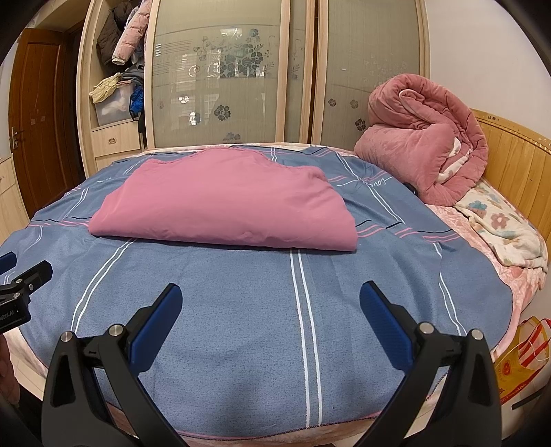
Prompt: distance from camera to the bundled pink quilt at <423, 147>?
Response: 59.4 centimetres

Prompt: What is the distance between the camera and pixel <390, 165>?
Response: 71.9 centimetres

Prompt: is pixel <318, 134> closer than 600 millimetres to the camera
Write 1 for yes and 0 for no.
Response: 0

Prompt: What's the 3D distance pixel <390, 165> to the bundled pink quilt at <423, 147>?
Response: 16.4 centimetres

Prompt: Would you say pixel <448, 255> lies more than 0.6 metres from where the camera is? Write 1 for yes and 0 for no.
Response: 0

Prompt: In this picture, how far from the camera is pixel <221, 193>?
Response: 35.6 centimetres

